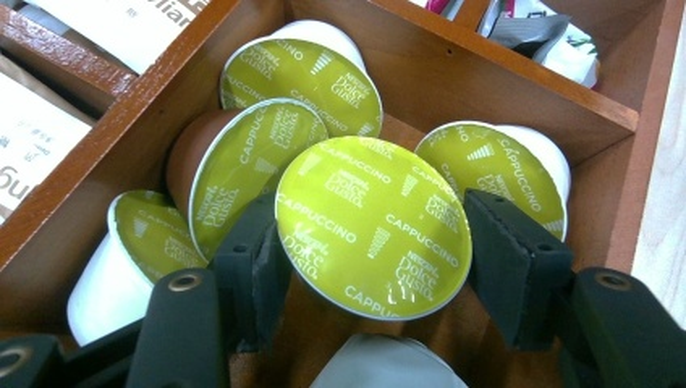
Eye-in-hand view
point [442, 88] observed depth = 122 millimeters
distance camera to point [610, 262] = 86 millimeters
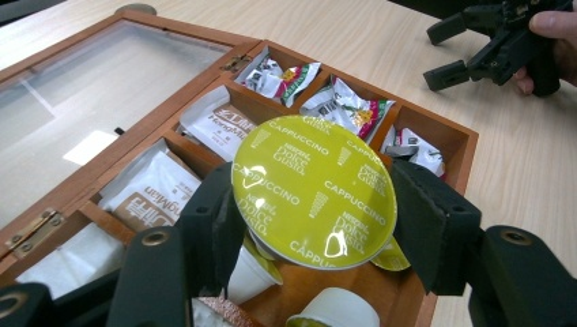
the coffee capsule at [313, 190] observed depth = 90 millimeters
distance camera to point [119, 131] = 199 millimeters
